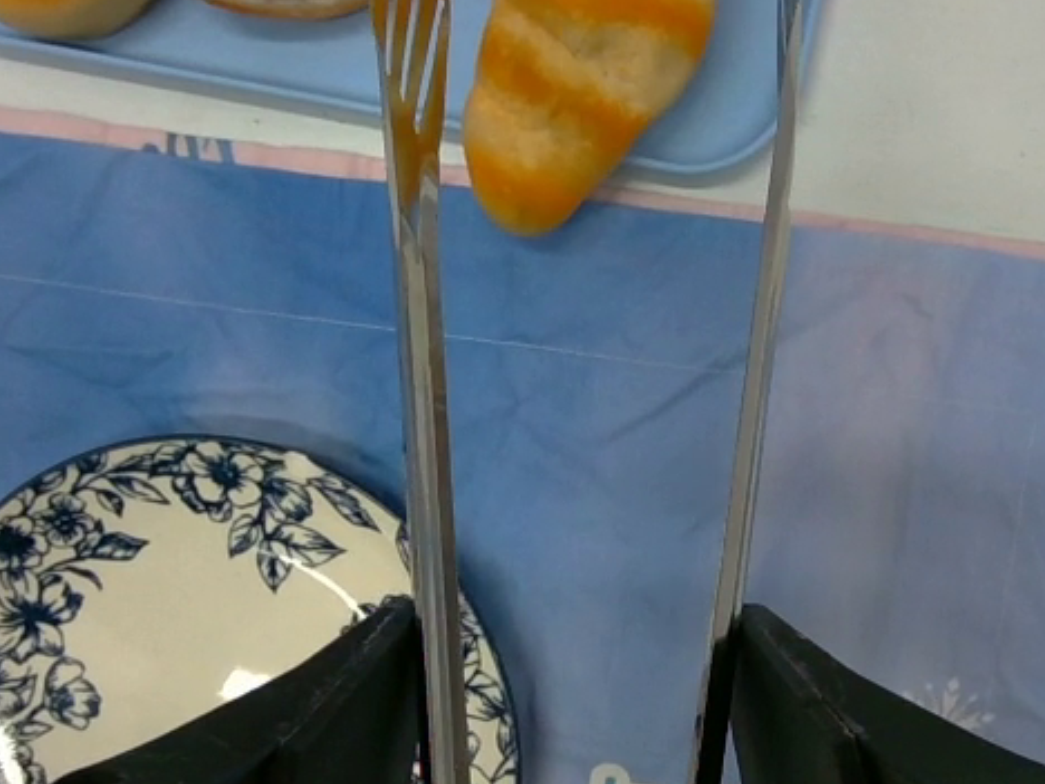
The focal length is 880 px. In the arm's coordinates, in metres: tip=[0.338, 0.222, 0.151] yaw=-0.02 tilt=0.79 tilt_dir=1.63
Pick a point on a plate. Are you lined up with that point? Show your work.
Plate: pixel (161, 572)
Going straight down, the gripper lands at: (613, 529)
Error right in the picture ≈ -0.155 m
Error up in the picture ≈ -0.015 m
Picture right, in the arm's axes = (cos(yaw), sin(yaw)) = (cos(-0.02), sin(-0.02)) = (1.000, -0.020)
Picture up, in the arm's axes = (-sin(yaw), cos(yaw)) = (0.020, 1.000)
Move = error right · picture right + error up · picture up = -0.155 · (1.000, -0.020) + (-0.015) · (0.020, 1.000) = (-0.155, -0.012) m
New position = tip + move = (0.338, 0.222) + (-0.155, -0.012) = (0.183, 0.210) m
Length of the move = √((-0.155)² + (-0.012)²) = 0.155 m
Lined up (within 0.02 m)? 0.155 ≥ 0.02, so no
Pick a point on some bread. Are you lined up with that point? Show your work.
Bread: pixel (592, 48)
Going straight down, the gripper lands at: (613, 529)
Error right in the picture ≈ -0.003 m
Error up in the picture ≈ 0.135 m
Picture right, in the arm's axes = (cos(yaw), sin(yaw)) = (cos(-0.02), sin(-0.02)) = (1.000, -0.020)
Picture up, in the arm's axes = (-sin(yaw), cos(yaw)) = (0.020, 1.000)
Move = error right · picture right + error up · picture up = -0.003 · (1.000, -0.020) + 0.135 · (0.020, 1.000) = (0.000, 0.135) m
New position = tip + move = (0.338, 0.222) + (0.000, 0.135) = (0.338, 0.357) m
Length of the move = √(0.000² + 0.135²) = 0.135 m
Lined up (within 0.02 m)? 0.135 ≥ 0.02, so no
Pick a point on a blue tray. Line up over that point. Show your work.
Blue tray: pixel (186, 43)
Going straight down, the gripper lands at: (613, 529)
Error right in the picture ≈ -0.141 m
Error up in the picture ≈ 0.162 m
Picture right, in the arm's axes = (cos(yaw), sin(yaw)) = (cos(-0.02), sin(-0.02)) = (1.000, -0.020)
Picture up, in the arm's axes = (-sin(yaw), cos(yaw)) = (0.020, 1.000)
Move = error right · picture right + error up · picture up = -0.141 · (1.000, -0.020) + 0.162 · (0.020, 1.000) = (-0.138, 0.165) m
New position = tip + move = (0.338, 0.222) + (-0.138, 0.165) = (0.200, 0.387) m
Length of the move = √((-0.138)² + 0.165²) = 0.215 m
Lined up to begin with (within 0.02 m)? 0.215 ≥ 0.02, so no
